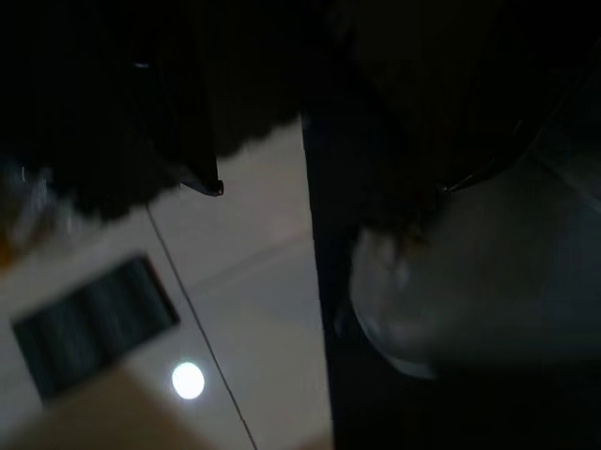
Question: Estimate the distance between the camera and point column 191, row 292. Use centimetres. Return JSON.
Answer: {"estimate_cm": 55.9}

Question: Give me the range from the camera to point column 155, row 345. Use centimetres. Return JSON.
Answer: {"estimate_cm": 54.7}

Question: Give an estimate of the distance between point column 295, row 264 and point column 14, row 216. Use centimetres. Return JSON.
Answer: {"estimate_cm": 39.3}

Question: What is the distance between point column 186, row 306 and point column 191, row 292, measured point to point? Use centimetres. Return JSON.
Answer: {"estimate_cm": 2.1}

Question: Please report the distance between the lens and point column 14, row 216. Use centimetres. Return JSON.
Answer: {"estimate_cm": 49.8}

